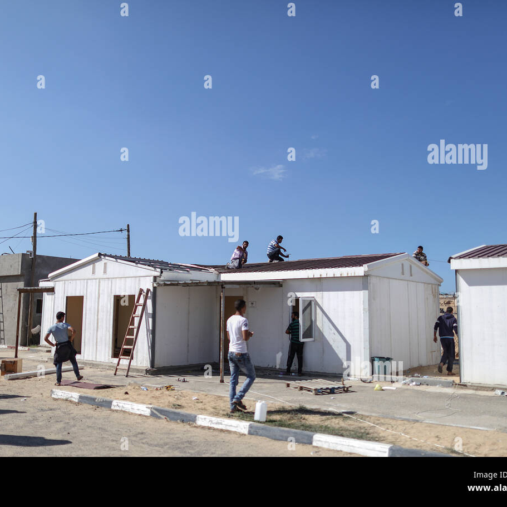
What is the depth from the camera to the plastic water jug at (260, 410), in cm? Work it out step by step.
Opposite edges: (261, 400), (259, 422)
Actual span across the view: about 33.3 cm
Apparent span = sqrt((261 - 259)^2 + (422 - 400)^2) = 22 px
Focal length: about 480 px
Depth = focal length * actual span / apparent span = 480 * 33.3 / 22 = 726.5 cm
